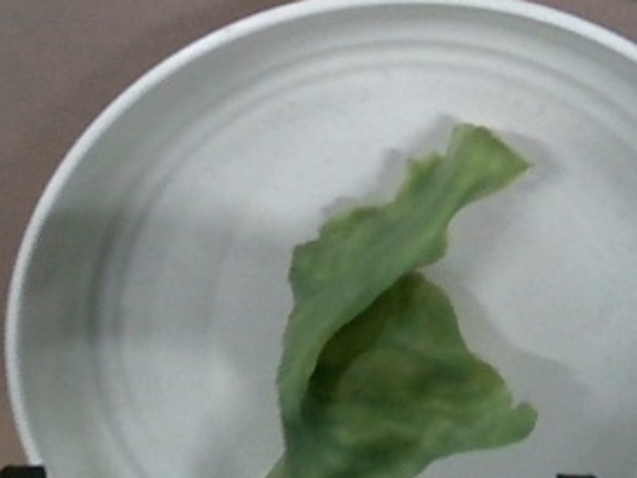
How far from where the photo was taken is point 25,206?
22.9 cm

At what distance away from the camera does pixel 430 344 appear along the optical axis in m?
0.205

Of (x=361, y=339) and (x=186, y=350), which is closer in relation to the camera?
(x=361, y=339)

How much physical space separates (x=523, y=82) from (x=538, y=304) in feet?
0.194

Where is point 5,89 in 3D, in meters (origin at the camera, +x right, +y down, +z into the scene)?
(-0.078, -0.038, 0.217)

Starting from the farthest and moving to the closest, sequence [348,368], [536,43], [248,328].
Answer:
[248,328], [348,368], [536,43]

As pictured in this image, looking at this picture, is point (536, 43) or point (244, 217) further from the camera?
point (244, 217)

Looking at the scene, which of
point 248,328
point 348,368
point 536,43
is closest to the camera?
point 536,43

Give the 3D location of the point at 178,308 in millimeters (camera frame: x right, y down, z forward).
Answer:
(-37, 18, 228)

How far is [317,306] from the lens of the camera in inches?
8.07

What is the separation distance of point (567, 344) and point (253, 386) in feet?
0.276

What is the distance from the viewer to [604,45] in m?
0.173

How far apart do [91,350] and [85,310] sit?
0.011 metres

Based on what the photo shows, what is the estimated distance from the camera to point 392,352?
204 millimetres

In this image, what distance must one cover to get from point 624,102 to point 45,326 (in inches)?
5.88

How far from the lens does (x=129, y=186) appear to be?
0.686 ft

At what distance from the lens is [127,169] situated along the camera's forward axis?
0.672ft

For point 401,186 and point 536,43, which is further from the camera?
point 401,186

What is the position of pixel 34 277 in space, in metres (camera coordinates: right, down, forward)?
(-0.067, 0.009, 0.208)

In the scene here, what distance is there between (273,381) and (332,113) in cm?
7.6

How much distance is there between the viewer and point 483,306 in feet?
0.723

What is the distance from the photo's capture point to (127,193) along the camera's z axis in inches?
8.29

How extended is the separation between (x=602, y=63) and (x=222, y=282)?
0.355 feet
